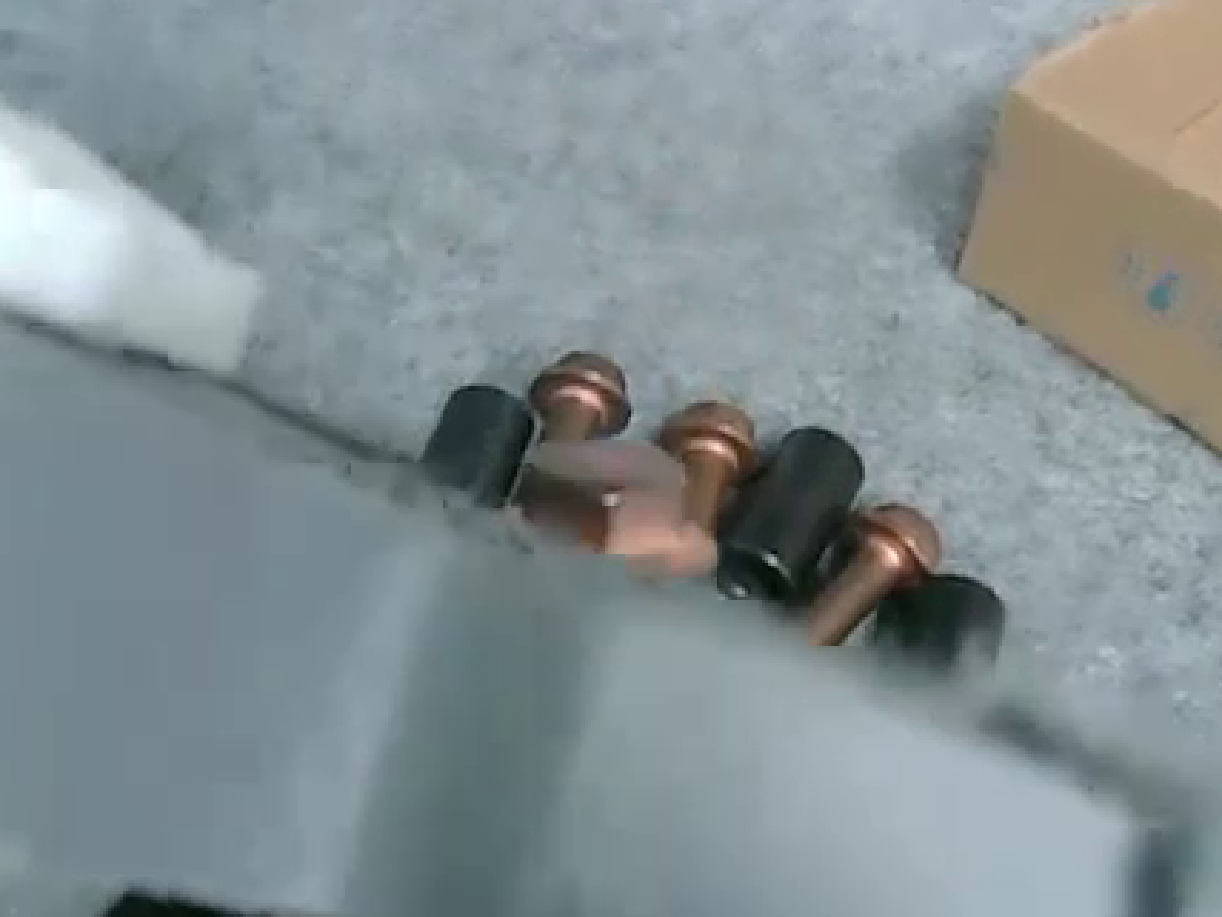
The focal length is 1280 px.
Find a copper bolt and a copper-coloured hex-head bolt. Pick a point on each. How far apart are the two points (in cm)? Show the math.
Copper bolt: at (712, 432), depth ≈ 24.0 cm
Copper-coloured hex-head bolt: at (895, 538), depth ≈ 22.6 cm
Offset across the image ≈ 3.7 cm
Depth offset = 24.0 − 22.6 = 1.4 cm
Total distance = √(offset across the image² + depth offset²) = √(3.7² + 1.4²) = 4.0 cm
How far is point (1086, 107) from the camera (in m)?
0.284
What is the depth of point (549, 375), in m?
0.248
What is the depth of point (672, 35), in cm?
35.5
